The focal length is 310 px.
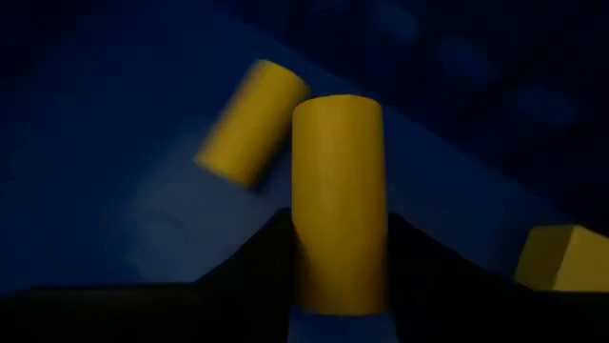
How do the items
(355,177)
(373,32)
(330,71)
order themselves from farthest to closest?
1. (330,71)
2. (373,32)
3. (355,177)

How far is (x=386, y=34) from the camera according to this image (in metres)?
0.130

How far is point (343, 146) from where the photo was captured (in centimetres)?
9.2

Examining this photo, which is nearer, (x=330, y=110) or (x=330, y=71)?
(x=330, y=110)

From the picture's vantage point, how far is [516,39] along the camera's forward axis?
9.8 cm

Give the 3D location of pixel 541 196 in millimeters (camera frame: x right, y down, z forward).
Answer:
(116, 12, 150)

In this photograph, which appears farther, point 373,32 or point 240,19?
point 240,19

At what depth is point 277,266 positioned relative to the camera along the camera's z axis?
2.85 inches

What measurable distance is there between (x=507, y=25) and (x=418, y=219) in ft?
0.303

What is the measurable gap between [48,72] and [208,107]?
0.104m

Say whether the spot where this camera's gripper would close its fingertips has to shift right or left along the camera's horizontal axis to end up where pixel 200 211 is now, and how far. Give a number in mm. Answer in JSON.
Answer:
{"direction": "left", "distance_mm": 69}

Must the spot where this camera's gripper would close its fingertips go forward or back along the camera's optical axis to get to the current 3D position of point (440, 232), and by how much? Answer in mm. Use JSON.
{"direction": "forward", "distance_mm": 45}

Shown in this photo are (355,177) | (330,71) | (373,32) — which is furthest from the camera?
(330,71)

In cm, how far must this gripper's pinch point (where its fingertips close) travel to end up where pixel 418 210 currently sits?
6.6

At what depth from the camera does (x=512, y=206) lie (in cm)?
15.5

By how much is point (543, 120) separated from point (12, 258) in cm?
26.0

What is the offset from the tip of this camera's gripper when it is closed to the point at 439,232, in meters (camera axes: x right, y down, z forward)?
(0.055, 0.011, 0.045)

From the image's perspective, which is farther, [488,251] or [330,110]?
[488,251]

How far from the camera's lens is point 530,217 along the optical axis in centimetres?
15.2

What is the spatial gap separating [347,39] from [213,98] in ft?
0.277

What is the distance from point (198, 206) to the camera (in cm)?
16.6

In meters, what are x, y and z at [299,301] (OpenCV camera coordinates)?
(-0.003, 0.038, 0.091)

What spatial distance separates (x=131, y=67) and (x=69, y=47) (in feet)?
0.141

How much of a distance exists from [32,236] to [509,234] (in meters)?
0.250

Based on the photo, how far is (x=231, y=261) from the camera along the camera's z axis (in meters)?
0.069

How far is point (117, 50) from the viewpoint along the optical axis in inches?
7.39

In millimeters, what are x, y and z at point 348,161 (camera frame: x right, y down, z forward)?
(12, -3, 91)
